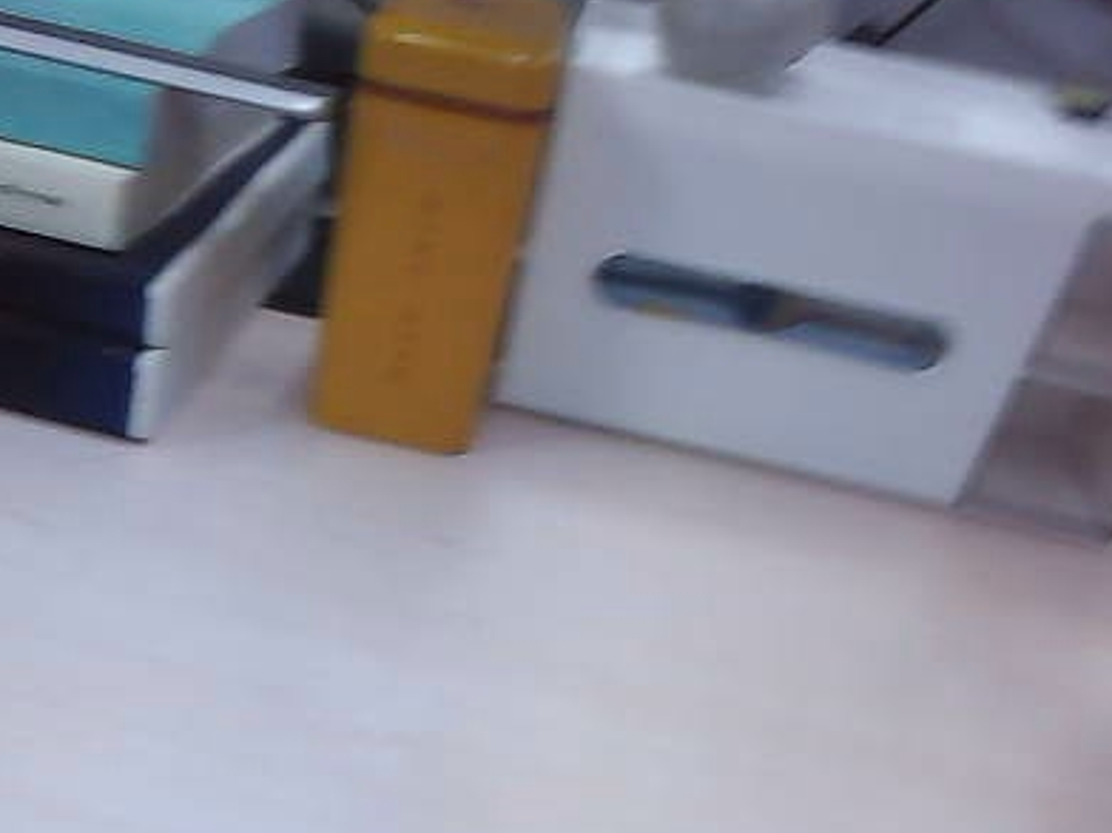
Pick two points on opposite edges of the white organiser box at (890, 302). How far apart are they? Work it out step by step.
Physical size ~ 16.2 cm
Edges: (850, 481), (944, 68)
Apparent size = sqrt((944 - 850)**2 + (481 - 68)**2) = 424 px
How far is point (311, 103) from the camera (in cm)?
41.8
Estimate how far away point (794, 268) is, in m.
0.431
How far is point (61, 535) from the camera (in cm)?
37.3
